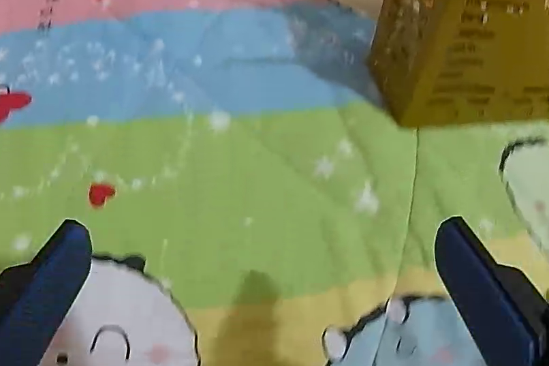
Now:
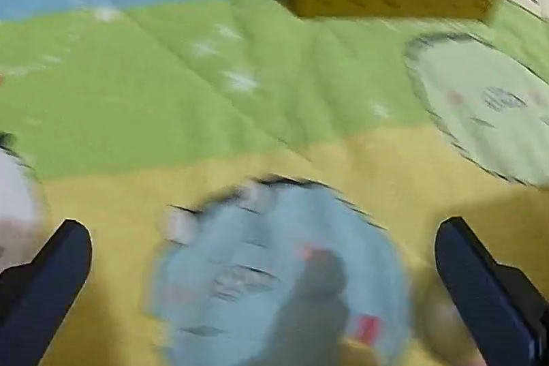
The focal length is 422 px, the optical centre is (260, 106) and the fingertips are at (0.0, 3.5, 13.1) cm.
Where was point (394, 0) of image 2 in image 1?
[481, 108]
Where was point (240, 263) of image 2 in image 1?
out of view
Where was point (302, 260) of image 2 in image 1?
[438, 363]
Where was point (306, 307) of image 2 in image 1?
out of view
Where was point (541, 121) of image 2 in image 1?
out of view
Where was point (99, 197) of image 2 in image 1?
[255, 323]
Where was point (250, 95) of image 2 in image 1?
[375, 214]
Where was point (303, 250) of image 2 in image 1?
[439, 355]
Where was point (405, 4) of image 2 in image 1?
[489, 111]
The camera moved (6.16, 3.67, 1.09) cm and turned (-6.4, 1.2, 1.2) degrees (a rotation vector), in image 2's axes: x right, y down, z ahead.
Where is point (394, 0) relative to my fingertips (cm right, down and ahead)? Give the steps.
In image 1: (481, 108)
Lens distortion: too large to triangulate
Depth ≈ 25.0 cm
Right of the camera ≈ 8.4 cm
Down from the camera ≈ -6.7 cm
Offset = (right, down, depth) - fingertips = (8.4, -6.7, 25.0) - (0.0, 3.5, 13.1) = (8.4, -10.2, 11.9) cm
Is that point where the fingertips would close? no
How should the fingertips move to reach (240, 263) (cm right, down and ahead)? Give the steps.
In image 1: out of view, so can't triangulate
Depth ≈ 14.8 cm
Right of the camera ≈ -0.8 cm
Down from the camera ≈ 5.8 cm
Offset = (right, down, depth) - fingertips = (-0.8, 5.8, 14.8) - (0.0, 3.5, 13.1) = (-0.8, 2.3, 1.7) cm
Is that point where the fingertips would close? no
